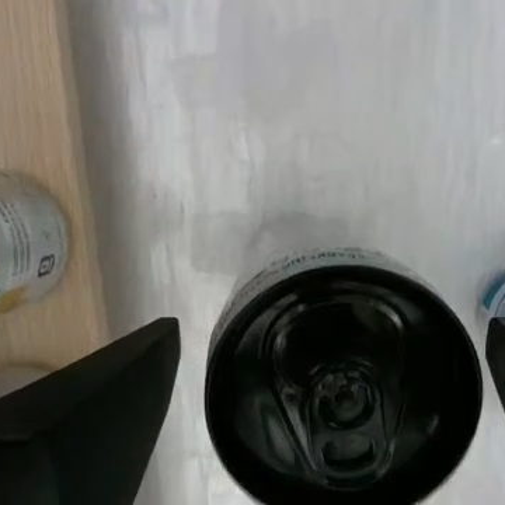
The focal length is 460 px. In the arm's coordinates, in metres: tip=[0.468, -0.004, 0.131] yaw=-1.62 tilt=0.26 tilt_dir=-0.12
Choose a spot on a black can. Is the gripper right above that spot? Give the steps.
Black can: pixel (342, 378)
Spot straight below the gripper: (329, 336)
Offset right in the image: about -0.001 m
Offset up in the image: about -0.001 m
Image right, in the arm's axes = (cos(yaw), sin(yaw)) = (cos(-1.62), sin(-1.62)) = (-0.049, -0.999)
Image up, in the arm's axes = (-sin(yaw), cos(yaw)) = (0.999, -0.049)
Move = offset right * image right + offset up * image up = -0.001 * (-0.049, -0.999) + (-0.001) * (0.999, -0.049) = (-0.001, 0.001) m
New position = tip + move = (0.468, -0.004) + (-0.001, 0.001) = (0.467, -0.003) m
Length of the move = sqrt((-0.001)^2 + 0.001^2) = 0.001 m
Lined up (within 0.02 m)? 0.001 < 0.02, so yes
